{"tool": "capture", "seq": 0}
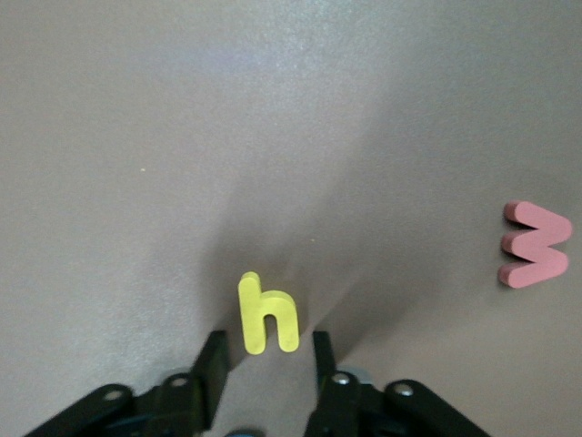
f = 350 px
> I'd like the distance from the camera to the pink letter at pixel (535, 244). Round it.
14 centimetres.
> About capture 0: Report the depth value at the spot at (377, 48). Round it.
14 centimetres.
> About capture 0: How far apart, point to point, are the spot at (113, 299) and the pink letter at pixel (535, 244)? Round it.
18 centimetres.
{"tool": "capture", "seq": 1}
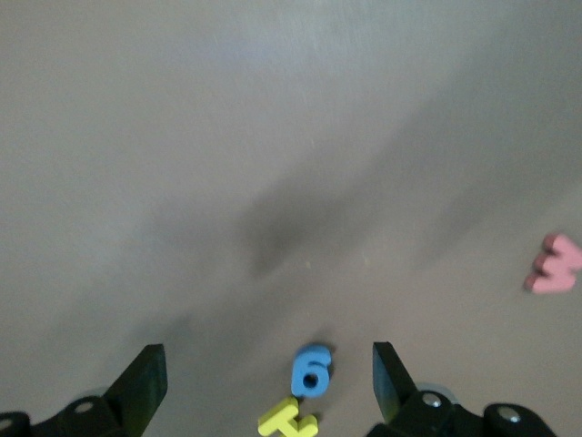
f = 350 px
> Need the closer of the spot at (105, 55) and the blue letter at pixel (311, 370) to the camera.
The spot at (105, 55).
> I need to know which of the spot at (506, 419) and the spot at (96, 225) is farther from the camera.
The spot at (96, 225).
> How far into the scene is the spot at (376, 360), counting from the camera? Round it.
14 centimetres.
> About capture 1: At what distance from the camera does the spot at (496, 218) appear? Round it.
21 centimetres.
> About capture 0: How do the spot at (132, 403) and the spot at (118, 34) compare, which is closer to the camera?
The spot at (132, 403).
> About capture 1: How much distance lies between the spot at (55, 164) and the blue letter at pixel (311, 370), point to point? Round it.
20 centimetres.
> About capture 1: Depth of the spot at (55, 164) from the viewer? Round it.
20 centimetres.
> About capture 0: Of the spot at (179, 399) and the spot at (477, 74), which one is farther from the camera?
The spot at (477, 74).
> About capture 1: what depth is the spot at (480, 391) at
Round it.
24 centimetres.
